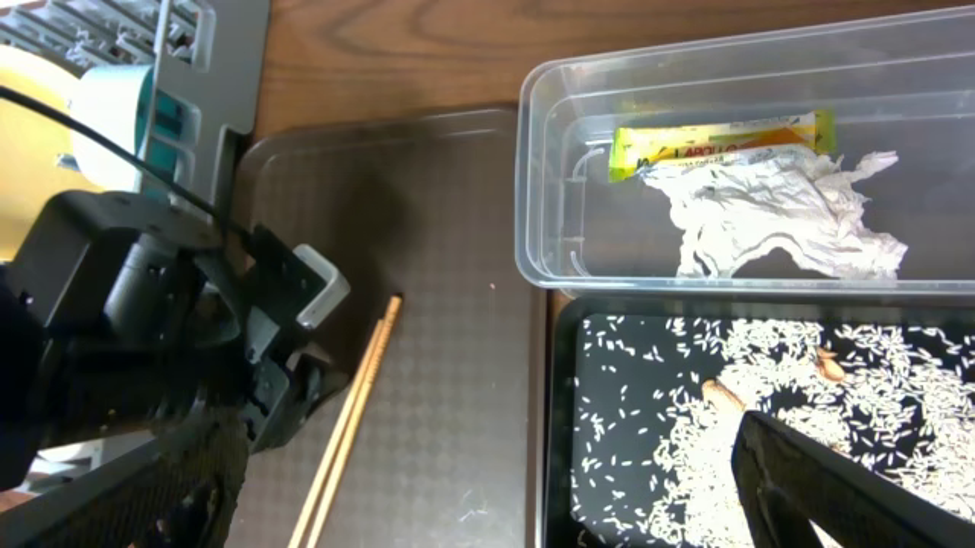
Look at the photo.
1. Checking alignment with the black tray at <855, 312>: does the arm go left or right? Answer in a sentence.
To reach the black tray at <855, 312>, the hand has to go right.
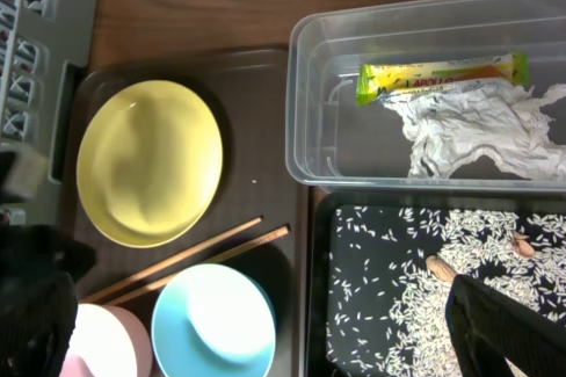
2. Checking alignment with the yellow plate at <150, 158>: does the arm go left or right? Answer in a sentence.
To reach the yellow plate, the hand has to go left.
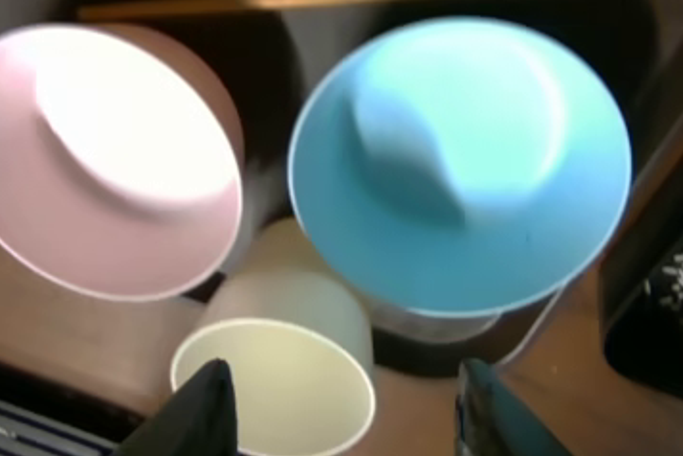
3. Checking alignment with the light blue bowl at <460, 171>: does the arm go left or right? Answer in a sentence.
To reach the light blue bowl, the hand has to go right.
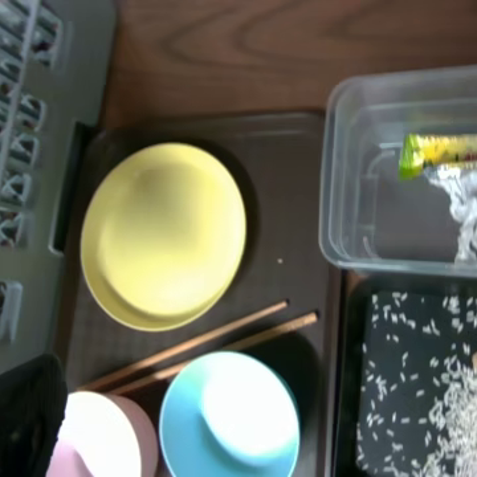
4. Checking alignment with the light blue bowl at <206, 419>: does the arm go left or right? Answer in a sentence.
To reach the light blue bowl, the hand has to go left.
